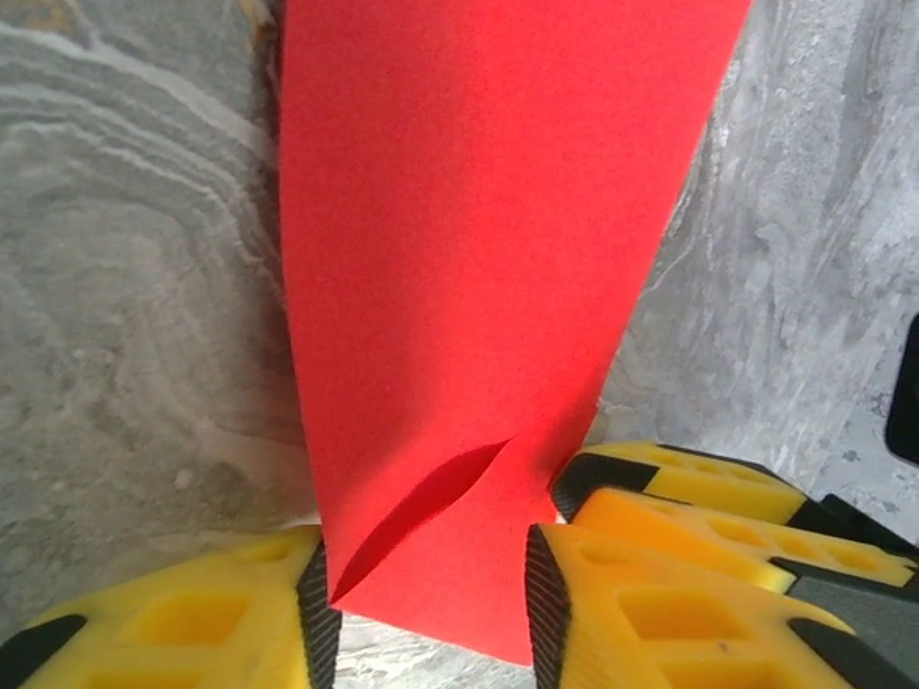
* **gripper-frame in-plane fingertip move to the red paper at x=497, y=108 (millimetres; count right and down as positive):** [8, -62]
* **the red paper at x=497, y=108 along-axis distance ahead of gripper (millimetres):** 20
